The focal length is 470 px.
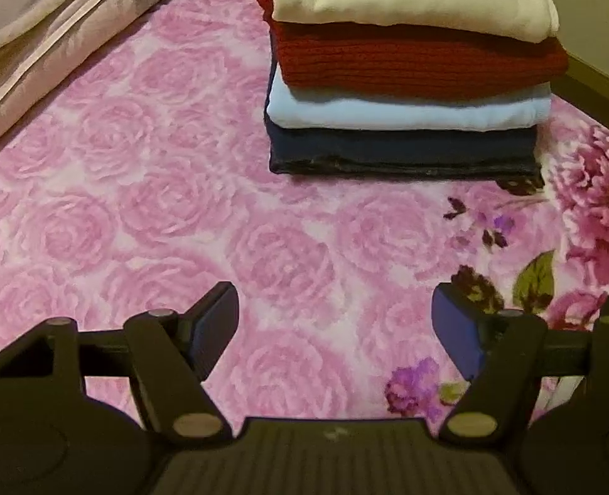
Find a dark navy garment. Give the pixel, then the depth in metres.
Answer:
(400, 149), 0.458 metres

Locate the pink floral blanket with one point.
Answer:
[125, 229]

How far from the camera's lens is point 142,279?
1.575ft

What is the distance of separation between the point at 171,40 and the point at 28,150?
0.881 feet

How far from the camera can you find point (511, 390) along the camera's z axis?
0.070m

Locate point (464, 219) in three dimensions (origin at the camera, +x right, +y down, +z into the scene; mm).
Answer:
(169, -27, 478)

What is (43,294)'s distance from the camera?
47.8 centimetres

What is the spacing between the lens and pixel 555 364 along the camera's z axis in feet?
0.275

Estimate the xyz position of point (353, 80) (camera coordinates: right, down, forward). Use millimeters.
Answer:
(42, -144, 388)

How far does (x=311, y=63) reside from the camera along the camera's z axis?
376 millimetres

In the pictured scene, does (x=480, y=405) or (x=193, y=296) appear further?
(x=193, y=296)

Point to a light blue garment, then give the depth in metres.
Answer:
(407, 108), 0.410 metres

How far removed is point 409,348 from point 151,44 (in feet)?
1.835

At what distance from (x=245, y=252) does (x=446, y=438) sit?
432 millimetres

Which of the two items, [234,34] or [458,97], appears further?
[234,34]

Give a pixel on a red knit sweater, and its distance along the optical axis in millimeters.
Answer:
(420,63), 370 millimeters

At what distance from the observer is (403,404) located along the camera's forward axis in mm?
404

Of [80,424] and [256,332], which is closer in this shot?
[80,424]

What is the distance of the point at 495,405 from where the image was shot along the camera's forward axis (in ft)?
0.219

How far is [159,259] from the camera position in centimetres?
48.8
